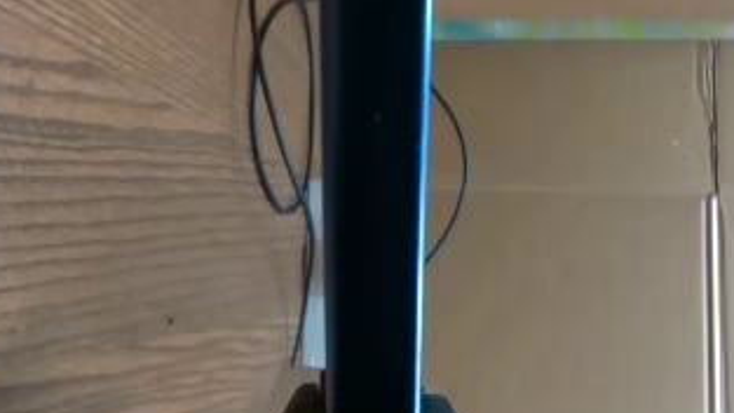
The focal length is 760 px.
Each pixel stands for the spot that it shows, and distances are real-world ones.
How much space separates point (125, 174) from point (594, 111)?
2.686ft

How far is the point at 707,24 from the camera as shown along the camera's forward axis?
3.274ft

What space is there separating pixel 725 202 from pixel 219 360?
77.9cm

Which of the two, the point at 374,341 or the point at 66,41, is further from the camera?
the point at 66,41

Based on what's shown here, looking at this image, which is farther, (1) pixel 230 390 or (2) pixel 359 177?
(1) pixel 230 390

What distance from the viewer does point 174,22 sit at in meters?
0.39

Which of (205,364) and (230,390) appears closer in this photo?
(205,364)

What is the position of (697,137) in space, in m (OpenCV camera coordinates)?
(0.447, -0.094, 1.013)

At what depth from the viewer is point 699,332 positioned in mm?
994

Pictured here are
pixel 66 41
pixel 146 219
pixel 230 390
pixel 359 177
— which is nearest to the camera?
pixel 359 177

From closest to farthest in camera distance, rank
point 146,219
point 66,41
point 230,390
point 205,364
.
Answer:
1. point 66,41
2. point 146,219
3. point 205,364
4. point 230,390

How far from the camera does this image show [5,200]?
0.27m

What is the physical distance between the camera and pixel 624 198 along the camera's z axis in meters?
1.02

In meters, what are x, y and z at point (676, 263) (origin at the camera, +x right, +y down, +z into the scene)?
(0.411, 0.075, 1.006)

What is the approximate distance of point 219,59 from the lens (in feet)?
1.50

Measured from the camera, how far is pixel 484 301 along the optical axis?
104.4 cm

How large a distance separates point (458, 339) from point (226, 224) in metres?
0.63

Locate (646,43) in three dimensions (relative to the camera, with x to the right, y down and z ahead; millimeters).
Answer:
(387, -226, 1034)

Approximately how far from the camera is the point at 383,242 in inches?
2.70

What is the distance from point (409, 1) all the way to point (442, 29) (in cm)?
104.7

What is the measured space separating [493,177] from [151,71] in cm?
74.1

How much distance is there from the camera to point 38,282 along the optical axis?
0.951 ft

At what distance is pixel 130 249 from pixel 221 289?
122mm
